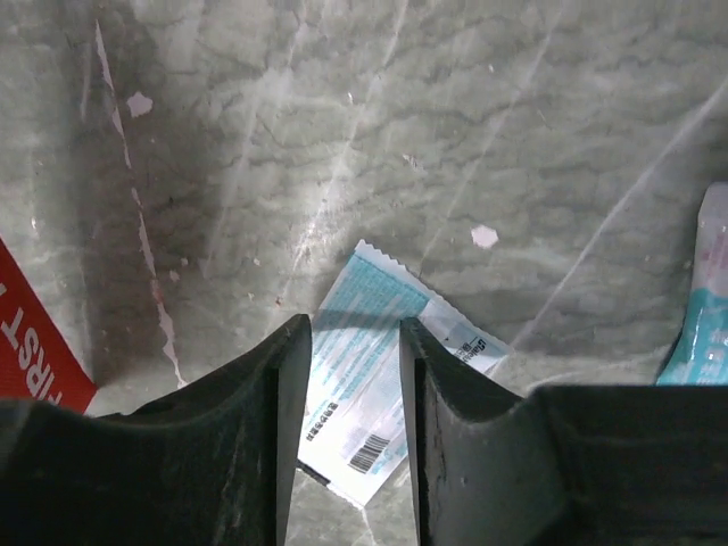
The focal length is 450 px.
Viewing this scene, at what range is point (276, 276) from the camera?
0.507 ft

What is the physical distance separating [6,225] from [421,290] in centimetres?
16.2

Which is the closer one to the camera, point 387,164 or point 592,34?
point 592,34

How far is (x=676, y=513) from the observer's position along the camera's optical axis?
0.093ft

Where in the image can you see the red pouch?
[29,342]

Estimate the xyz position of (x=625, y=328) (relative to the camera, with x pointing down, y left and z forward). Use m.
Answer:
(0.018, -0.077, 0.135)

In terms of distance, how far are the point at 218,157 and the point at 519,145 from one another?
0.292ft

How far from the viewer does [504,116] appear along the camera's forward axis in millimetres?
115

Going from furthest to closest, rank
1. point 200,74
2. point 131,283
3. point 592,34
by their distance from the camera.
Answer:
point 131,283, point 200,74, point 592,34

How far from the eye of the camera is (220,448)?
0.07m

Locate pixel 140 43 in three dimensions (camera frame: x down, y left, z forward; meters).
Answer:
(-0.065, 0.067, 0.128)

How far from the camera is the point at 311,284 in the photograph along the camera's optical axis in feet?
0.50

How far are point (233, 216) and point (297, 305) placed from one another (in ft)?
0.12

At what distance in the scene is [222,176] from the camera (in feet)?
0.46

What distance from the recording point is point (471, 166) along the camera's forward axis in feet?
0.40

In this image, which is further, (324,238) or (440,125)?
(324,238)

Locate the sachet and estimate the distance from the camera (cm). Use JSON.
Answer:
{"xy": [355, 364], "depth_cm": 16.5}

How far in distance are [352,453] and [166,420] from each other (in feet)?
0.45

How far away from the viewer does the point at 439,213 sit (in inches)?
5.17
